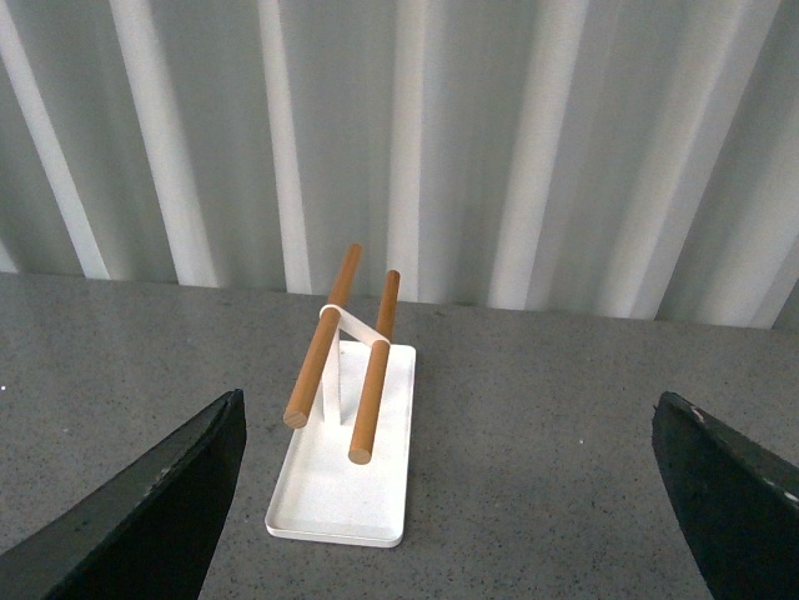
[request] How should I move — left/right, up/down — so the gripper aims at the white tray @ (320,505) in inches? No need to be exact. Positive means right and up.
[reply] (-3, -11)
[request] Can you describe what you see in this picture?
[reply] A white rectangular base with an upright holder carrying two parallel brown rods stands on a dark grey speckled surface, with a pale curtain behind it and two dark gripper fingers at the sides.
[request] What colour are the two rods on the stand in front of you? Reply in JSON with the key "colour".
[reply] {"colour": "brown"}
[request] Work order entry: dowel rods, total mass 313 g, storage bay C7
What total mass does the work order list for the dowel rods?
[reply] 313 g
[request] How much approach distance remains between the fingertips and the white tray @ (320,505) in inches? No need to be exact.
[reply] 8
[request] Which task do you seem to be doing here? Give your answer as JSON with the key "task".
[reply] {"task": "unclear; the open gripper is facing a stand with two rods, possibly to pick something up or place something on it"}
